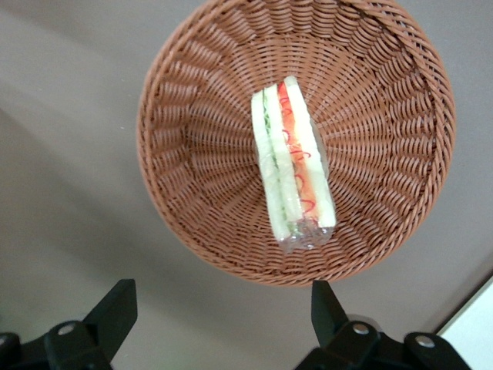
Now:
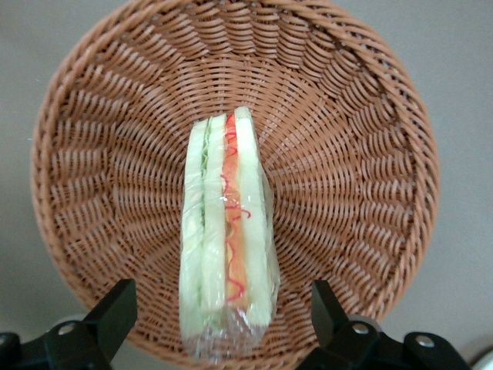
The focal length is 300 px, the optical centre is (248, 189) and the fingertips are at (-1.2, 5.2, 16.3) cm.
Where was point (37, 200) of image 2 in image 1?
[144, 169]
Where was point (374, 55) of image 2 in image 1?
[393, 18]
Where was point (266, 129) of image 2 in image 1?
[309, 91]
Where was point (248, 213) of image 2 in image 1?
[308, 154]
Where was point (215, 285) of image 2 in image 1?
[294, 204]
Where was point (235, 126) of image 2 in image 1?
[286, 92]
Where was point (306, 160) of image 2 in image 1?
[343, 111]
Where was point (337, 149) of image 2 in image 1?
[368, 98]
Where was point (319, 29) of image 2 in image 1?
[346, 4]
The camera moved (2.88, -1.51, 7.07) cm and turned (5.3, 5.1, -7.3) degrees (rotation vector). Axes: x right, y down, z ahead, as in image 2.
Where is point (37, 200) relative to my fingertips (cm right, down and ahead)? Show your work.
Match in image 1: (144, 169)
Lens distortion: small
With the camera's turn undone = (144, 169) rotated by (-5.3, -5.1, 7.3) degrees = (115, 181)
Shift in x = 115 - 37 = 78 px
Pixels from centre = 115 - 248 = -133 px
Depth = (focal length * move right - pixels from centre * move ahead) / shift = (300 * 2.88 - (-133) * 7.07) / 78 = (864 - (-940.31)) / 78 = 1804.31 / 78 = 23.1 cm
Right of the camera ≈ -16.4 cm
Down from the camera ≈ 0.9 cm
From the fingertips = (right, down, depth) - fingertips = (-16.4, 0.9, 23.1) - (-1.2, 5.2, 16.3) = (-15.2, -4.3, 6.8) cm
Between the fingers? no
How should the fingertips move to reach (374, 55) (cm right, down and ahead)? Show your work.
Match in image 1: (393, 18)
Lens distortion: small
With the camera's turn undone = (393, 18) rotated by (-5.3, -5.1, 7.3) degrees = (373, 75)
Shift in y = 75 - 55 = 20 px
Pixels from centre = 75 - 189 = -114 px
Depth = (focal length * move down - pixels from centre * move ahead) / shift = (300 * (-1.51) - (-114) * 7.07) / 20 = (-453 - (-805.98)) / 20 = 352.98 / 20 = 17.6 cm
Right of the camera = (x - centre x) * depth / focal length = (374 - 248) * 17.6 / 300 = 7.4 cm
Down from the camera = (y - centre y) * depth / focal length = (55 - 189) * 17.6 / 300 = -7.9 cm
From the fingertips = (right, down, depth) - fingertips = (7.4, -7.9, 17.6) - (-1.2, 5.2, 16.3) = (8.6, -13.1, 1.3) cm
Between the fingers? no
